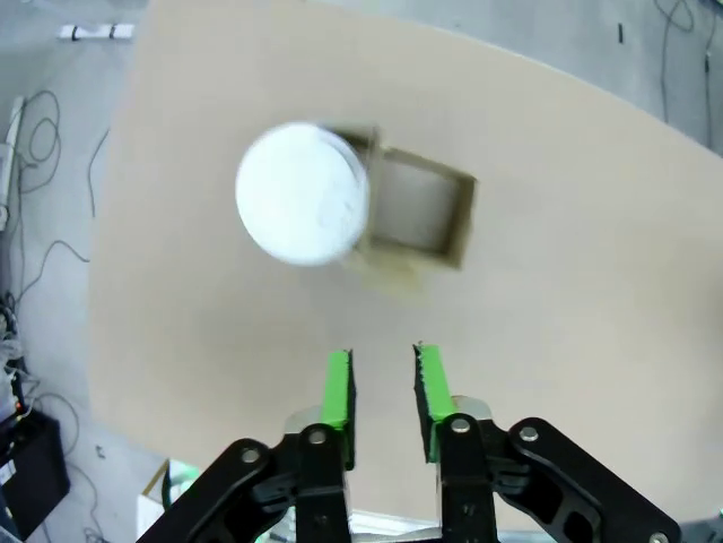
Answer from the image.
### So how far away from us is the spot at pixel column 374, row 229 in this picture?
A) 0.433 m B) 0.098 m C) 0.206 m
A) 0.433 m

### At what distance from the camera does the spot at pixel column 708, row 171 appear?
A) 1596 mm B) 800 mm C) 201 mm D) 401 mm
D) 401 mm

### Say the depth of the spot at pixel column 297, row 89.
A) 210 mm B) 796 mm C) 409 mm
C) 409 mm

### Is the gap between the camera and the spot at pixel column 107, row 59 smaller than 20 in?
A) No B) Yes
A) No

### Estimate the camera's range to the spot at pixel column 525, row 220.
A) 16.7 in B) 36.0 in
A) 16.7 in

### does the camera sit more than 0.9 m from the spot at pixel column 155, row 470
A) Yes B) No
A) Yes

